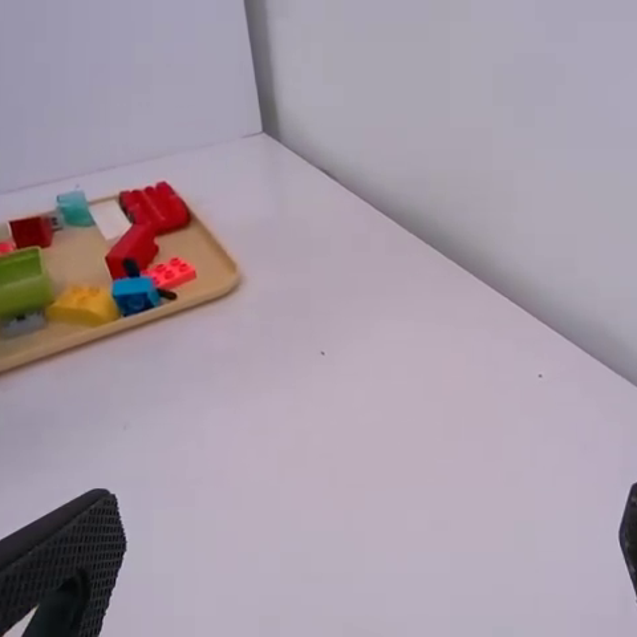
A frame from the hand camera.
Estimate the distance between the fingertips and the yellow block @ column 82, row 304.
Something like 43.8cm.
